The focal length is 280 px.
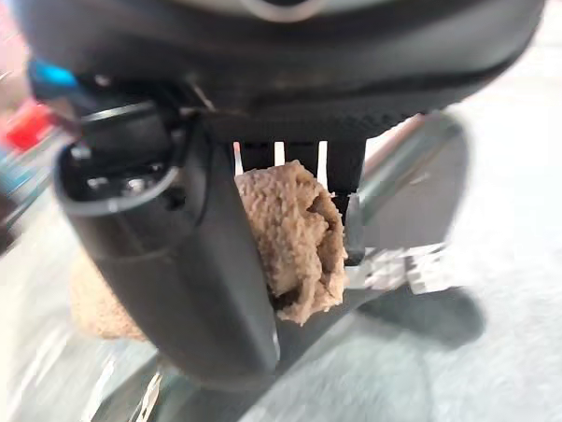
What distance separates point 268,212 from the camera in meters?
0.094

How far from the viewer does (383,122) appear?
0.236 ft

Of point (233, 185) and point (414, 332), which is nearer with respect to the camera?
point (233, 185)

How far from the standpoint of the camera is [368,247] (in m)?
0.177

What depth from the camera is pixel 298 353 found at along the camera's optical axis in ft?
0.626

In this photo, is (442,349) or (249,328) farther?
(442,349)

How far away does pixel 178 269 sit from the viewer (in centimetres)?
5.9

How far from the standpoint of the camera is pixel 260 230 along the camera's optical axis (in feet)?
0.309

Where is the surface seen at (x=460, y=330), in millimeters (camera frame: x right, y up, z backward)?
(270, -181, -428)

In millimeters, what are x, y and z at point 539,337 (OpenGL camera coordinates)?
(352, -173, -385)

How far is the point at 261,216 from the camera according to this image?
0.095 meters

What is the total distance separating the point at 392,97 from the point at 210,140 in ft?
0.122

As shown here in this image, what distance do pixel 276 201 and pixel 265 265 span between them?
2.2 centimetres

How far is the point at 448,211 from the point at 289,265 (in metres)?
0.145

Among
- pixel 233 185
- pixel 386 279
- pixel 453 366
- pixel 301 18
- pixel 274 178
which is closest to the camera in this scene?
pixel 301 18

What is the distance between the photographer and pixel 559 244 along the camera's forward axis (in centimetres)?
45.9

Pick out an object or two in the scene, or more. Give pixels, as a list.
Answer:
- cloth (289, 233)

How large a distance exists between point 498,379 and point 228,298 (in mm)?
477
